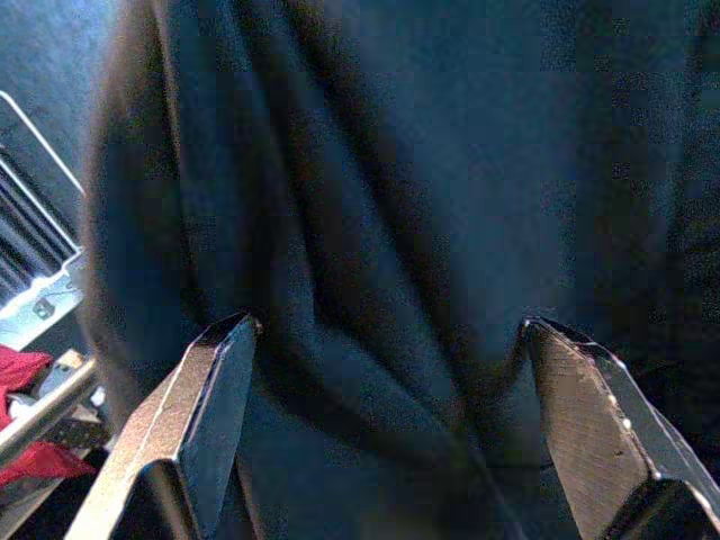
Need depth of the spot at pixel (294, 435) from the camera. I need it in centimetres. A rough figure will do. Roughly 11 cm from the viewpoint.
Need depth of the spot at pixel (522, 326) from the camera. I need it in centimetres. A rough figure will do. Roughly 11 cm from the viewpoint.
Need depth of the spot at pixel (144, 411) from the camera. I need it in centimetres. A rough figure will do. Roughly 7 cm from the viewpoint.
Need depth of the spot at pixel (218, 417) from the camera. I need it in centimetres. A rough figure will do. Roughly 8 cm from the viewpoint.
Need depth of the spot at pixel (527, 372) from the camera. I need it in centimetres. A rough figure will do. Roughly 11 cm from the viewpoint.
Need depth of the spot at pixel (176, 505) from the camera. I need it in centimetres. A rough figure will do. Roughly 7 cm from the viewpoint.
